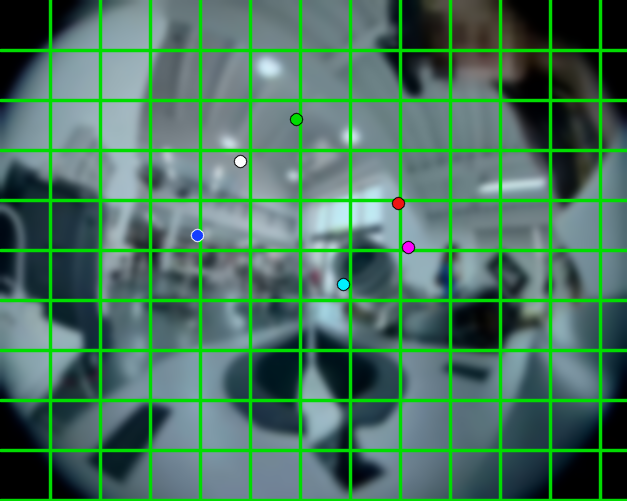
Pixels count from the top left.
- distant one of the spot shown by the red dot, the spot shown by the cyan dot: The spot shown by the red dot
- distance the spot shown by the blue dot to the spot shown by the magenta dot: 8.2 m
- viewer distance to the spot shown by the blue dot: 5.9 m
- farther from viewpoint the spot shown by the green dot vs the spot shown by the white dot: The spot shown by the white dot
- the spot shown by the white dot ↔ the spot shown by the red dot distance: 6.3 m
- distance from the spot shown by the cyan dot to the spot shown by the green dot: 5.6 m
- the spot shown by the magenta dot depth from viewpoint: 3.4 m
